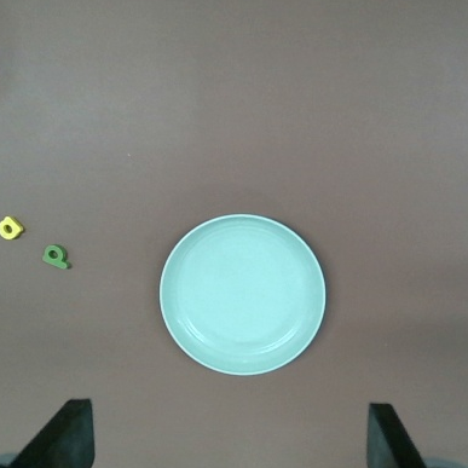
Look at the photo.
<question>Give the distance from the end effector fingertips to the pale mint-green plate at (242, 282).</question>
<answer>0.414 m in a straight line.</answer>
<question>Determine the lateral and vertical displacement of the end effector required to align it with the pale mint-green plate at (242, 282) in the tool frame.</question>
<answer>Move the gripper 0.014 m left and 0.037 m down.</answer>
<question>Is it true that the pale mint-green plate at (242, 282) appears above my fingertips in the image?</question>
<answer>Yes.</answer>
